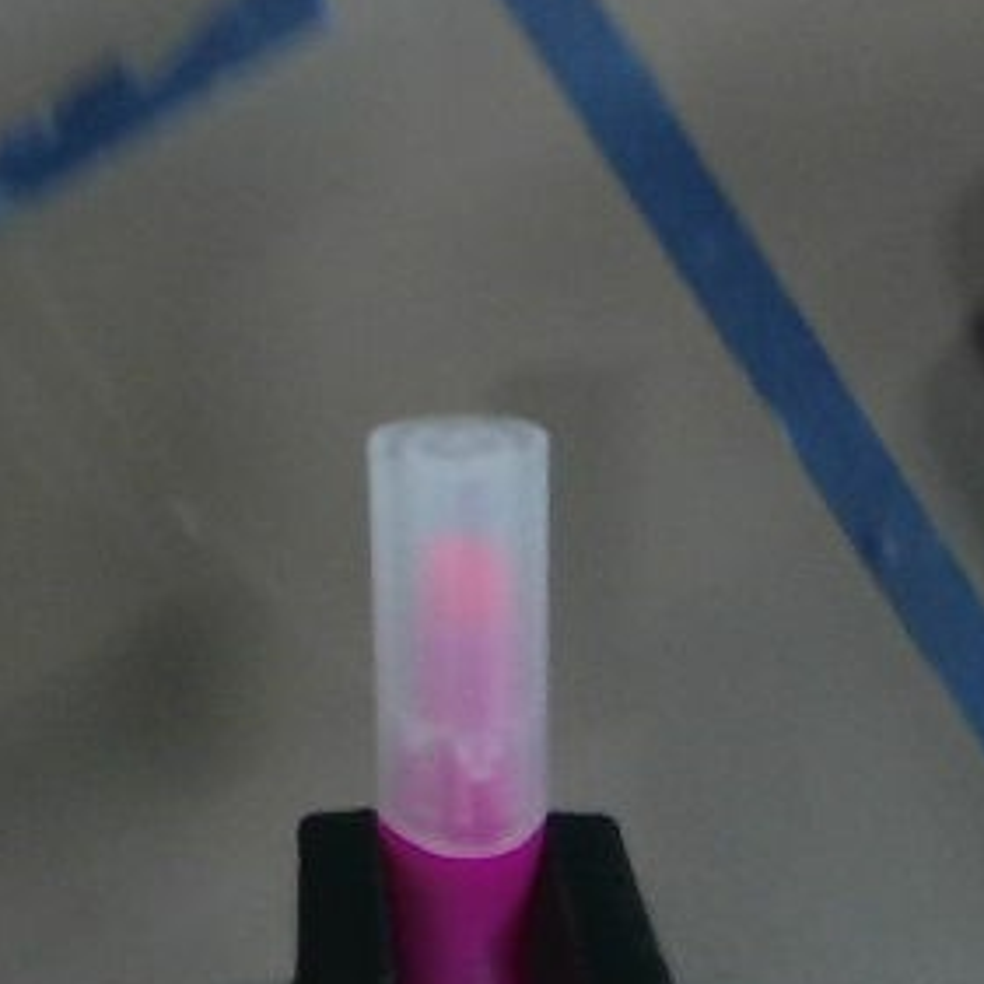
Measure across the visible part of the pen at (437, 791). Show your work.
Actual size: about 1.5 cm
Endpoints: (379, 791), (544, 791)
Size in the image = 544 - 379 = 165 px
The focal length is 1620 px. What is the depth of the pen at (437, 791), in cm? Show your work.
Depth = focal length * actual size / size in the image = 1620 * 1.5 / 165 = 14.7 cm
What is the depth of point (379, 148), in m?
0.199
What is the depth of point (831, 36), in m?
0.196
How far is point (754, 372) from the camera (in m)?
0.206
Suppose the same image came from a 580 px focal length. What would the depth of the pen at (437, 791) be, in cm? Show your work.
Depth = focal length * actual size / size in the image = 580 * 1.5 / 165 = 5.3 cm
